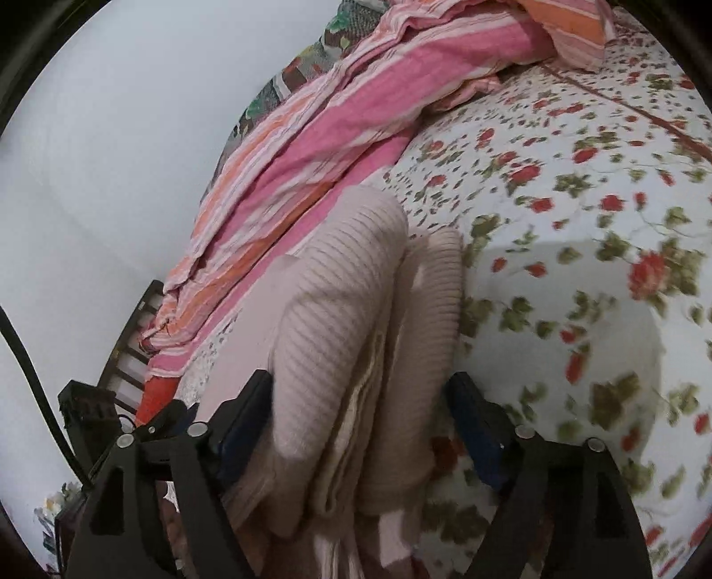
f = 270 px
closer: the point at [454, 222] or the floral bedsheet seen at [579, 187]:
the floral bedsheet seen at [579, 187]
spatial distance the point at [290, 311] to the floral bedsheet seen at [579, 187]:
149 millimeters
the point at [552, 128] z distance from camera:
139 millimeters
